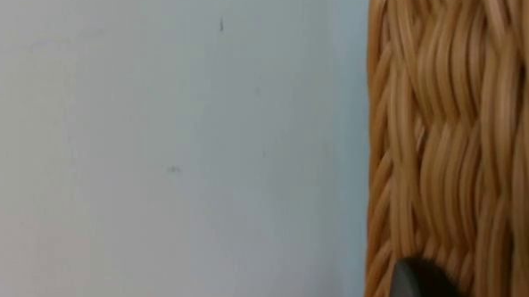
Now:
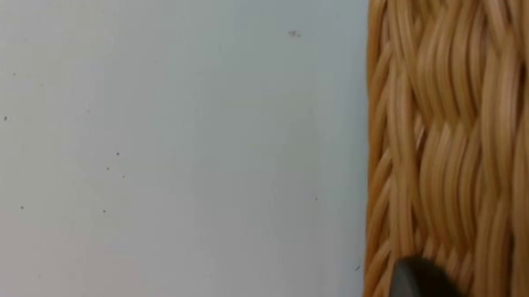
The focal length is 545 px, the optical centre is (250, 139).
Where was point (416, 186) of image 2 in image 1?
moved
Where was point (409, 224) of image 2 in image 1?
moved
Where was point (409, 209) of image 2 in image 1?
moved
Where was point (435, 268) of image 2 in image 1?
on the gripper
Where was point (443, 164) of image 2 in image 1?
moved
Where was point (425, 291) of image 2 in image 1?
on the gripper
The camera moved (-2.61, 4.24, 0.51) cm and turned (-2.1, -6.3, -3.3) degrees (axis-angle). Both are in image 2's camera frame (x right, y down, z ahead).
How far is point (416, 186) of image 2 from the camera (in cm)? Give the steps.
Same point in image 1: it moved, so can't triangulate
Estimated depth: about 12.7 cm
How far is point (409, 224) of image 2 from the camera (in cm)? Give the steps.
Same point in image 1: it moved, so can't triangulate
Estimated depth: about 12.9 cm
